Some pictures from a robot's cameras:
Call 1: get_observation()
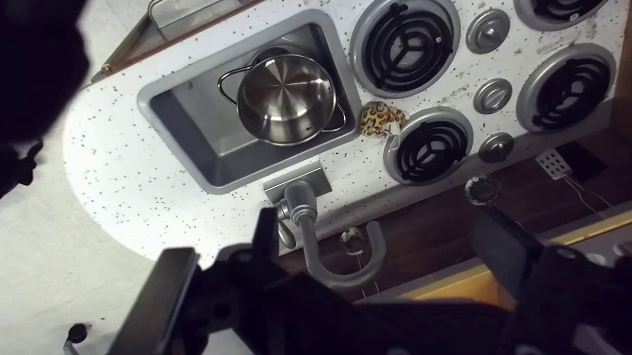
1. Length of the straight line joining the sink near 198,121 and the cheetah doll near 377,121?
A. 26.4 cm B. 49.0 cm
A.
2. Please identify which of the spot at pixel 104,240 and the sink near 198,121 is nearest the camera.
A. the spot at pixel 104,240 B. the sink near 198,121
B.
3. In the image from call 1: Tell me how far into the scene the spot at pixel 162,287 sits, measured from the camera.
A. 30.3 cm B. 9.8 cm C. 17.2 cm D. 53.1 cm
B.
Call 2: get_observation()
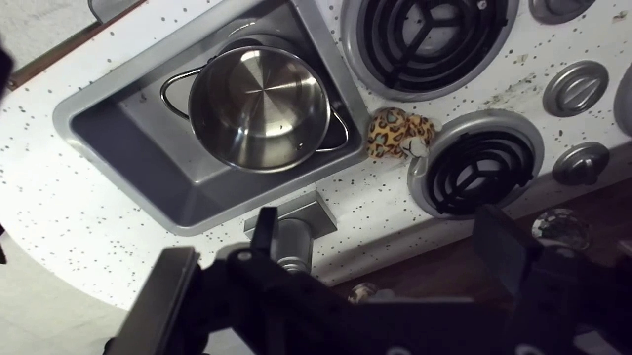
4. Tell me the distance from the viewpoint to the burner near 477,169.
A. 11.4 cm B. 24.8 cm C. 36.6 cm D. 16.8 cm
C.
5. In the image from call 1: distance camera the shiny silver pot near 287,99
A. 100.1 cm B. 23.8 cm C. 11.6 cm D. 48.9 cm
D.
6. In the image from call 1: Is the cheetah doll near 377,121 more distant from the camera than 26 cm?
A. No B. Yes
B.
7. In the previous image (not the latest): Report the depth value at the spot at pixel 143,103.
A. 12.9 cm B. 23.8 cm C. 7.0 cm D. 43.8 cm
D.
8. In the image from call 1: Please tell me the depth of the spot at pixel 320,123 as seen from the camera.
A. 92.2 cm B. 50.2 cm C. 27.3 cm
B.
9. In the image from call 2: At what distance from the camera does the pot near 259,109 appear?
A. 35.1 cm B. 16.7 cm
A.
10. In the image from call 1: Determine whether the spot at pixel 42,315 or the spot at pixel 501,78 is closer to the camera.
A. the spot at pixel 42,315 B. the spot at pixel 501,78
B.
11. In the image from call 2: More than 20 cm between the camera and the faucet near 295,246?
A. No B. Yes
B.
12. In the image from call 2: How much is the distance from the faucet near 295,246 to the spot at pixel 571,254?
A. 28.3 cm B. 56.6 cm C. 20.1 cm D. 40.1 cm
A.
